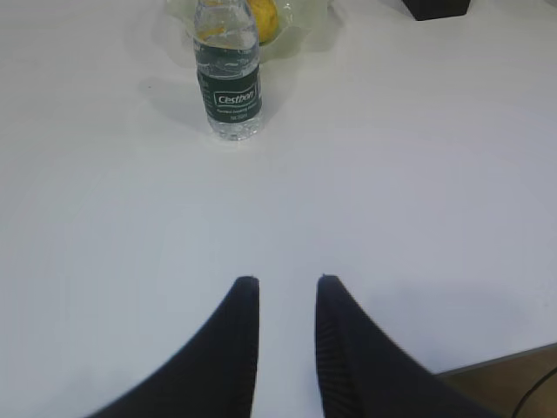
Query: what's the side-to-side gap from the fingers to the bottle
(in centimeters)
Result: Left by 4.8 cm.
Query: Is the bottle still farther away than 10 cm along the line the tool tip is pointing? Return a boolean.
Result: True
